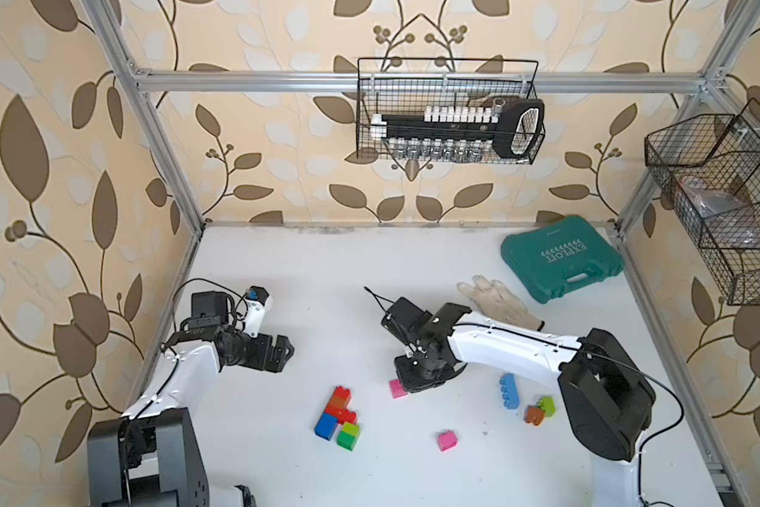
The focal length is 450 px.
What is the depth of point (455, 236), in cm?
121.8
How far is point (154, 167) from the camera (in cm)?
107.0
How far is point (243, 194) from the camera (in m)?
1.188
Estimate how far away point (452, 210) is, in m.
1.227
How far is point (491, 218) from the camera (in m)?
1.249
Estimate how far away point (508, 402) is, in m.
0.902
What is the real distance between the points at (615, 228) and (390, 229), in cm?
62.3
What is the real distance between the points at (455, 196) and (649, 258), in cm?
54.0
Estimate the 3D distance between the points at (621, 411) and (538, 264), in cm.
61.2
